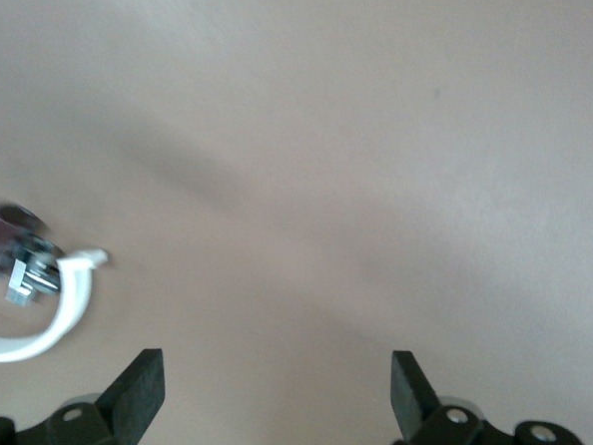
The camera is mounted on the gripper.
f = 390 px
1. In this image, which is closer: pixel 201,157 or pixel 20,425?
pixel 201,157
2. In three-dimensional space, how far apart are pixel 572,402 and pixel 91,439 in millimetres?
449
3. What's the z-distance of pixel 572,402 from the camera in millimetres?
377
